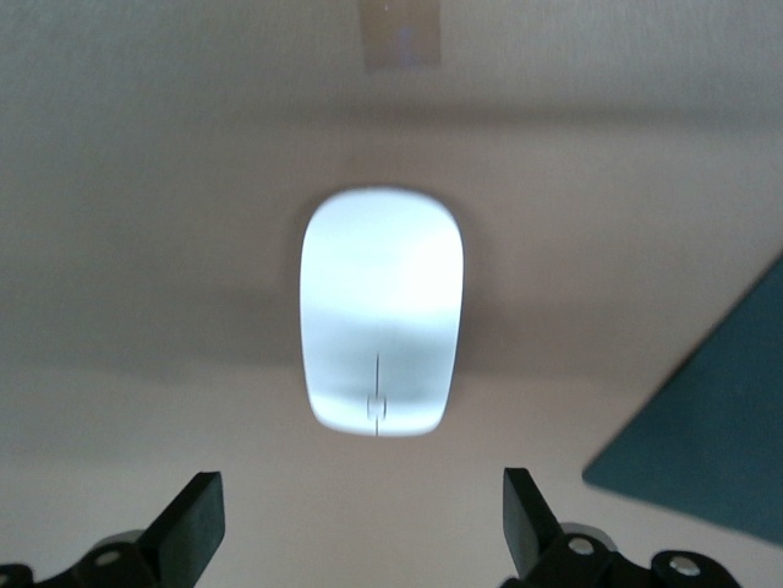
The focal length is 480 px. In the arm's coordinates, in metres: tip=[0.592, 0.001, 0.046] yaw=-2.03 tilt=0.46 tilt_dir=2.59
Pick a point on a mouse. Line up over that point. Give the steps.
Mouse: pixel (382, 266)
Spot straight below the gripper: (374, 399)
Gap right in the image ~ 0.006 m
Gap up in the image ~ 0.061 m
Image right, in the arm's axes = (cos(yaw), sin(yaw)) = (cos(-2.03), sin(-2.03)) = (-0.443, -0.896)
Image up, in the arm's axes = (-sin(yaw), cos(yaw)) = (0.896, -0.443)
Move = gap right * image right + gap up * image up = 0.006 * (-0.443, -0.896) + 0.061 * (0.896, -0.443) = (0.052, -0.032) m
Target = tip + move = (0.592, 0.001) + (0.052, -0.032) = (0.644, -0.031) m
Distance to move = sqrt(0.052**2 + (-0.032)**2) = 0.061 m
Already lined up (within 0.02 m)? 0.061 >= 0.02, so no
